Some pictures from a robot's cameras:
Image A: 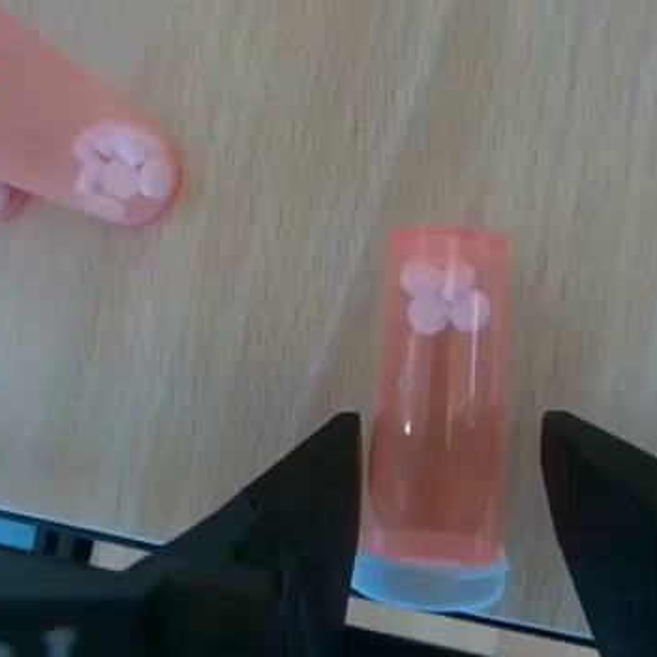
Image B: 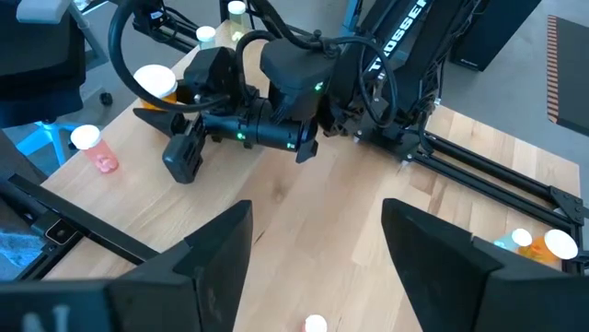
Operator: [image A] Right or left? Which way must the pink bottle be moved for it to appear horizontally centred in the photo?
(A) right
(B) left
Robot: (B) left
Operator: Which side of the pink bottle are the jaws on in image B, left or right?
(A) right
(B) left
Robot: (A) right
